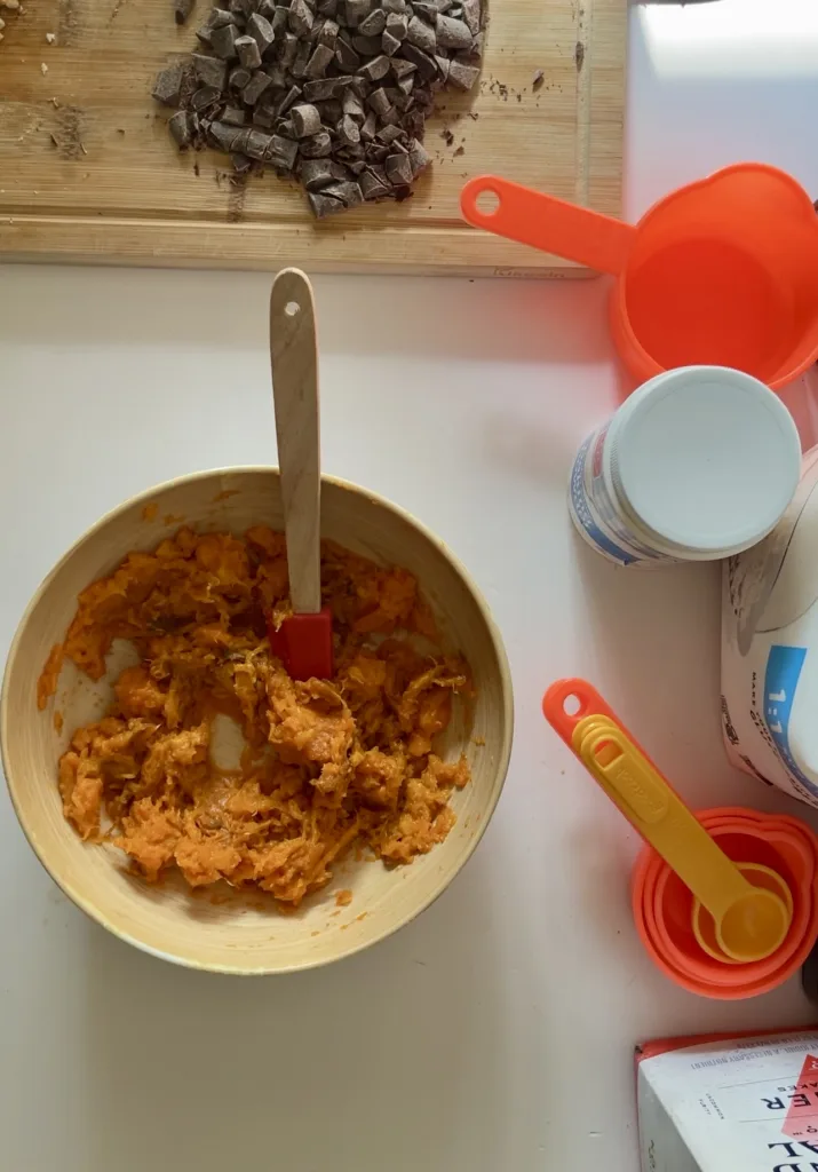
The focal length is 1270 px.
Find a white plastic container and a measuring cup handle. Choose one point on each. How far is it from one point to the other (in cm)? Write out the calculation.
White plastic container: at (685, 469), depth ≈ 53.5 cm
Measuring cup handle: at (547, 224), depth ≈ 56.3 cm
Gap across the image ≈ 12.5 cm
Depth gap = 56.3 - 53.5 = 2.8 cm
Straight-line distance = sqrt(gap across the image^2 + depth gap^2) = sqrt(12.5^2 + 2.8^2) = 12.8 cm
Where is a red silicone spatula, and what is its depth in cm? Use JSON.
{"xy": [300, 476], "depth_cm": 50.6}
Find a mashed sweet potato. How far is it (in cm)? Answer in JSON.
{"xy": [284, 723], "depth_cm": 54.9}
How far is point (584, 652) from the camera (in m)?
0.604
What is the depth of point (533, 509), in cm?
60.4
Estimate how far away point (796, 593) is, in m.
0.541
